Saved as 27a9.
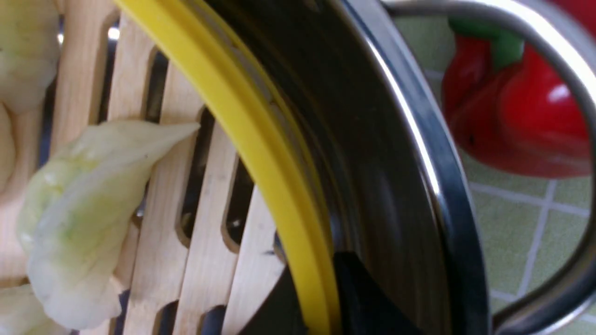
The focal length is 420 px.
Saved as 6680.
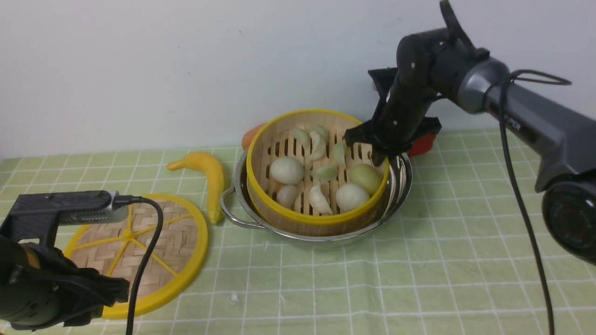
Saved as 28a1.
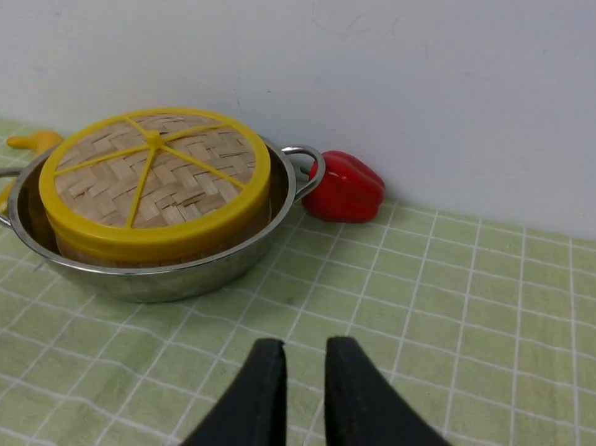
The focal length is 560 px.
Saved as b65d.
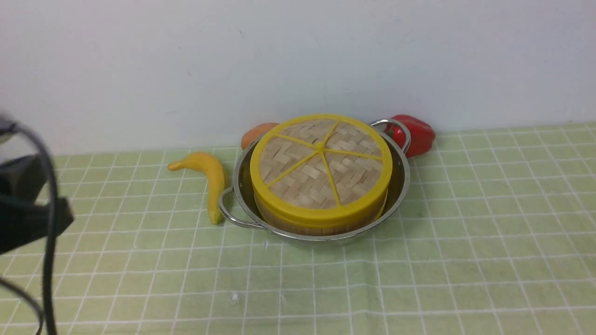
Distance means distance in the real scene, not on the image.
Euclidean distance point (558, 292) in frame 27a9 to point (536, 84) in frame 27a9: 5.0cm
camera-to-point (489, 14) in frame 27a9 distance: 8.0cm
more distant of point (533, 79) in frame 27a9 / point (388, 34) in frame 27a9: Point (533, 79) in frame 27a9
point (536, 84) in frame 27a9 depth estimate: 10.6cm
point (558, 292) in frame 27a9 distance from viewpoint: 9.2cm
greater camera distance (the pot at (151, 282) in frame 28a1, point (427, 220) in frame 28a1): Point (427, 220) in frame 28a1
